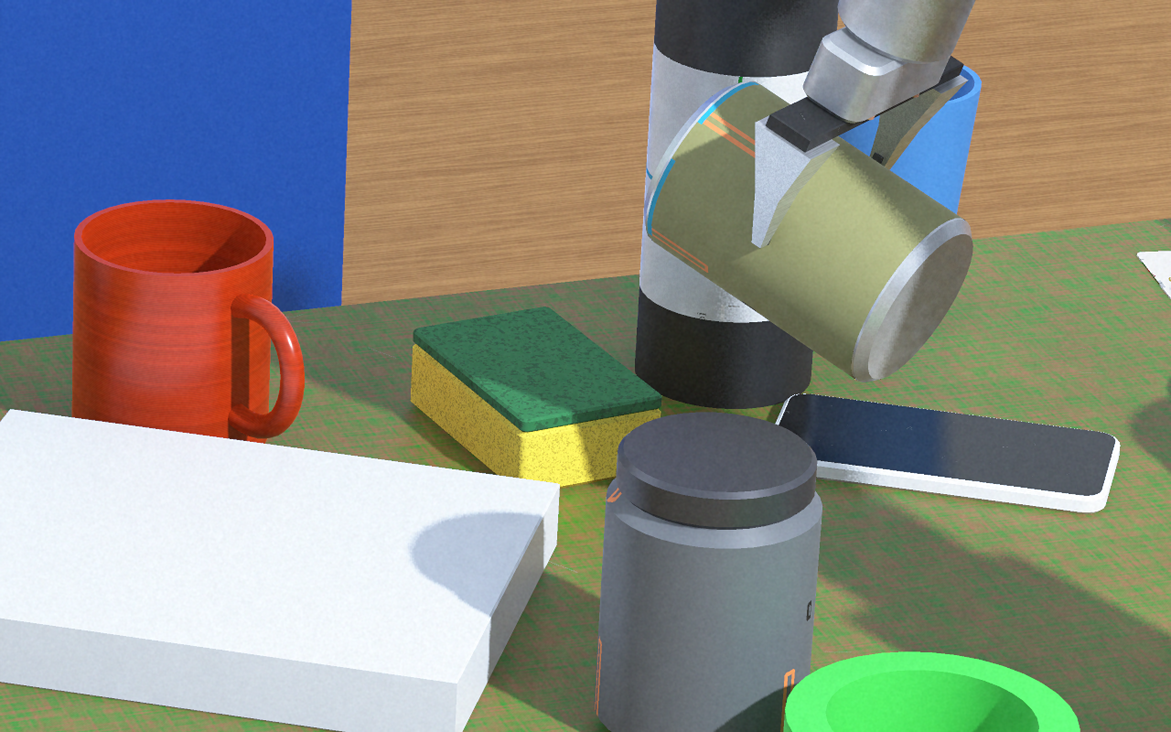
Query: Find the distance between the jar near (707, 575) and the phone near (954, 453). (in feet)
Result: Best guess: 1.0 ft.
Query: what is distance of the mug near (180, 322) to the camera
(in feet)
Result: About 6.9 ft.
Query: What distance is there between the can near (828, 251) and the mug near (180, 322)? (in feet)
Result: Around 0.9 ft.
